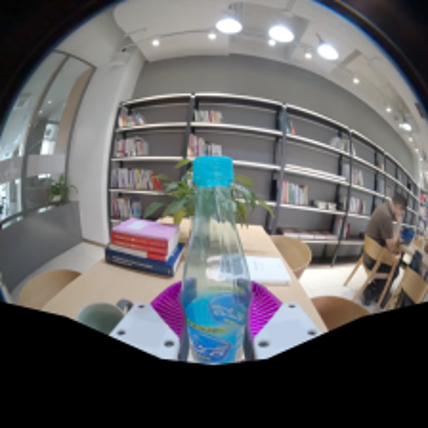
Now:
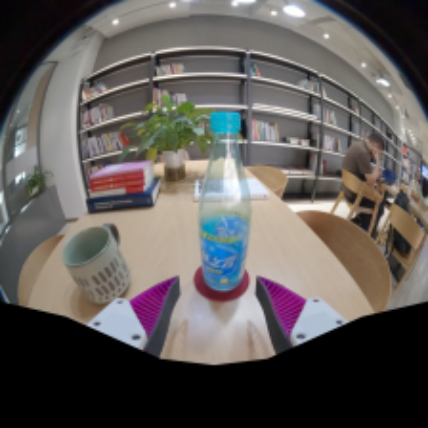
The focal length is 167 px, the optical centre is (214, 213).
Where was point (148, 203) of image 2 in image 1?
[168, 273]
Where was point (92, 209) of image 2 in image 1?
[110, 260]
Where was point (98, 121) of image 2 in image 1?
[132, 154]
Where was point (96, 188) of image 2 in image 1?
[117, 242]
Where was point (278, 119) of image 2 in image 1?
[308, 181]
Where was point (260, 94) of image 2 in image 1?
[293, 154]
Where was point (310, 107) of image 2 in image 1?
[339, 168]
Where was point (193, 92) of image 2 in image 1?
[229, 145]
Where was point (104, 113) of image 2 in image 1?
[138, 147]
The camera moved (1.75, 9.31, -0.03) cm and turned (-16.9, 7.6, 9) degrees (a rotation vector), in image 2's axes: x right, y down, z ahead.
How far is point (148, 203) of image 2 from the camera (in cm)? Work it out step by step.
Match in image 1: (168, 273)
Lens distortion: too large to triangulate
Estimated depth ≈ 47.3 cm
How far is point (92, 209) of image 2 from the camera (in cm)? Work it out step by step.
Match in image 1: (110, 260)
Lens distortion: too large to triangulate
Estimated depth ≈ 44.9 cm
